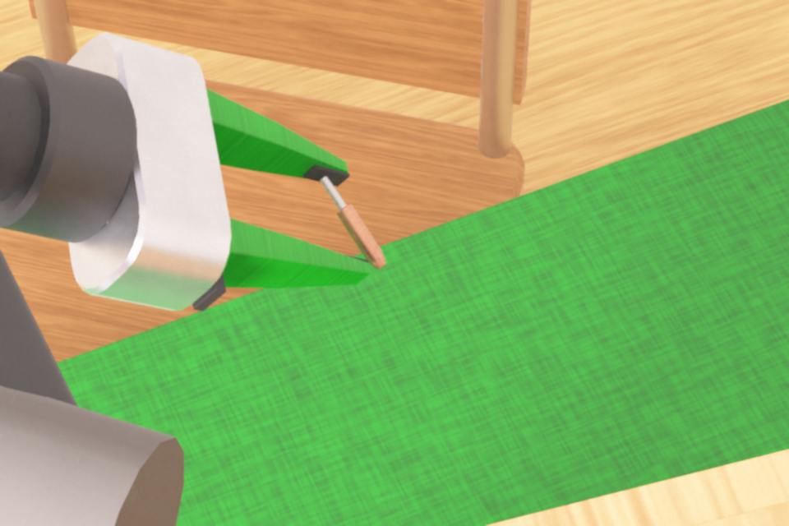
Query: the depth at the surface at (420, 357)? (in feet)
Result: 4.0
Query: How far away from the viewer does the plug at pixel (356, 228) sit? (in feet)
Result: 3.3
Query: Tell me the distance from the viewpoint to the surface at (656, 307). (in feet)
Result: 4.1
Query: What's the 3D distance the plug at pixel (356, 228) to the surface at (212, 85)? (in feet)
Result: 2.9
